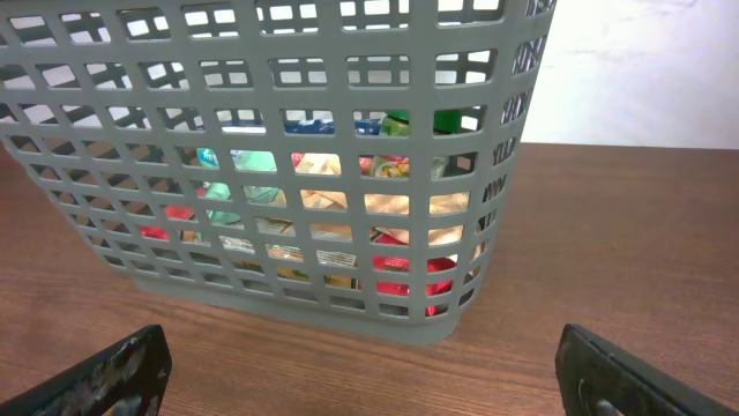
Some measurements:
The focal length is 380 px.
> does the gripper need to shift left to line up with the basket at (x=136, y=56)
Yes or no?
Yes
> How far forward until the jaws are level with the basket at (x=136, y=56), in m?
0.114
